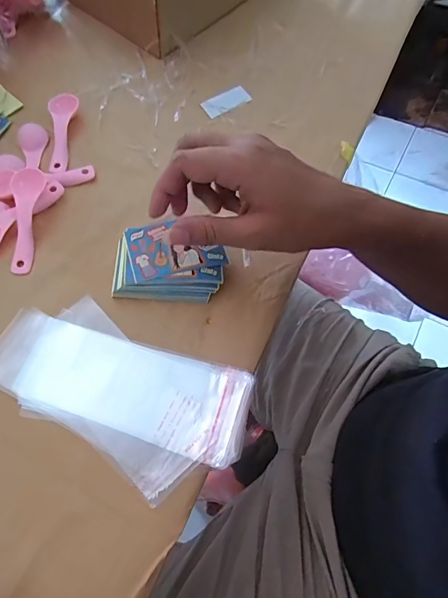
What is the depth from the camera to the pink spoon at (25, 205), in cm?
36.6
